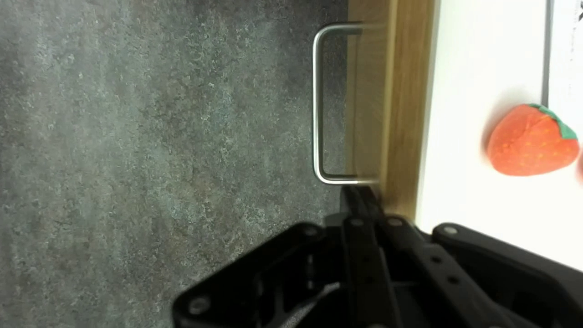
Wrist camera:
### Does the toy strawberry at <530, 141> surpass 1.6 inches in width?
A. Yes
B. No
A

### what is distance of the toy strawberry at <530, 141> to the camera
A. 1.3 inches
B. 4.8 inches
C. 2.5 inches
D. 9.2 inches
D

